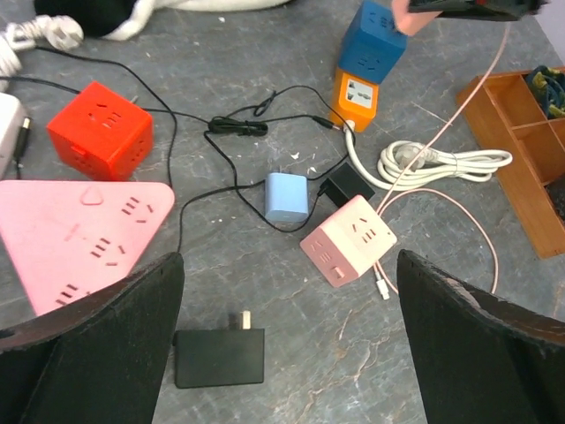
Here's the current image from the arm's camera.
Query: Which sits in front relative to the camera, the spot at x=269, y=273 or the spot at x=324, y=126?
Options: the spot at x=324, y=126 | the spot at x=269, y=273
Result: the spot at x=269, y=273
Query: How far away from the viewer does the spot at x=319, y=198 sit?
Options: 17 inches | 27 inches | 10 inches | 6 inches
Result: 17 inches
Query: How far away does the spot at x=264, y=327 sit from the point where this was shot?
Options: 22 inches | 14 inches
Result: 14 inches
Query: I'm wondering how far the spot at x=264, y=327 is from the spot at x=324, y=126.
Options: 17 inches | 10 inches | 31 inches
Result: 10 inches
